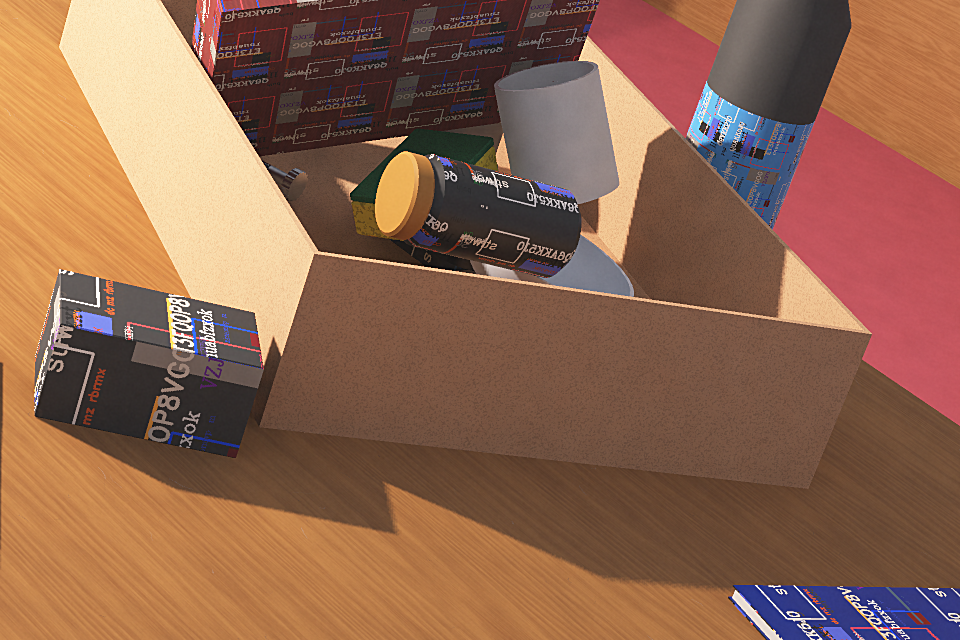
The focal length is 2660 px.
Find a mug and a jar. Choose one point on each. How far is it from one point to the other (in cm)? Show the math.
Mug: at (559, 128), depth ≈ 183.9 cm
Jar: at (478, 214), depth ≈ 170.2 cm
Difference in the image plane ≈ 8.6 cm
Depth difference = 183.9 − 170.2 = 13.7 cm
Straight-line distance = √(difference in the image plane² + depth difference²) = √(8.6² + 13.7²) = 16.2 cm
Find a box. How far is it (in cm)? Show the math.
Location: (147, 364)
Opposite edges: (39, 341), (257, 389)
Size in pixels = √((257 − 39)² + (389 − 341)²) = 223 px
Actual size ≈ 13.4 cm
Depth = focal length × actual size / size in pixels = 2660 × 13.4 / 223 = 159.8 cm
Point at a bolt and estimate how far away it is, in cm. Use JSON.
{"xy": [288, 181], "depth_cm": 195.2}
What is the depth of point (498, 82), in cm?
187.5
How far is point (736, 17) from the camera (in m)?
1.996
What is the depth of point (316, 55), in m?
1.822
